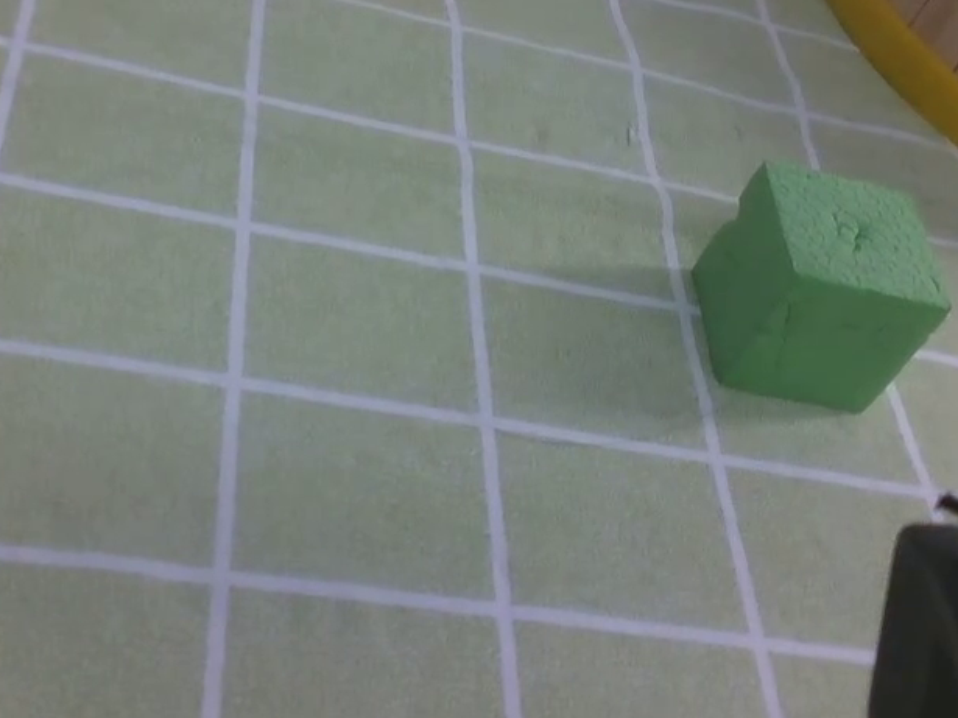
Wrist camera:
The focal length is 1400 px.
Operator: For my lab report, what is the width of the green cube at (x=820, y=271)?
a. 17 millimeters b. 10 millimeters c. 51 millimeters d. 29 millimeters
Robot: c. 51 millimeters
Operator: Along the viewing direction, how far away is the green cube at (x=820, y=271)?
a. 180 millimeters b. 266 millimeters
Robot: b. 266 millimeters
